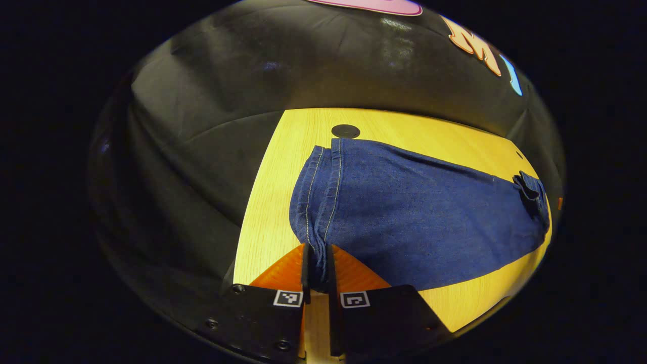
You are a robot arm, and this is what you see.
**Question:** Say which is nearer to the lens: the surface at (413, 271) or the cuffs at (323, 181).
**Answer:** The surface at (413, 271), I think.

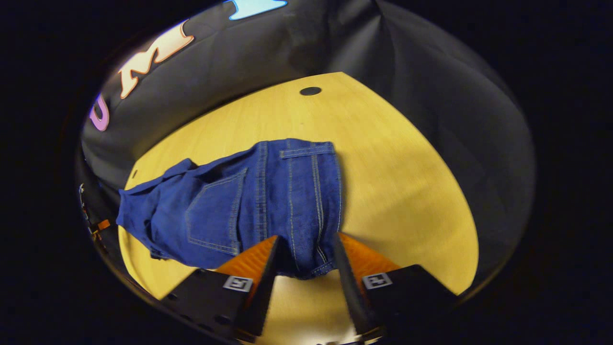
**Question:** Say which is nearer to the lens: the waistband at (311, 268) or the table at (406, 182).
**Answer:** The waistband, I think.

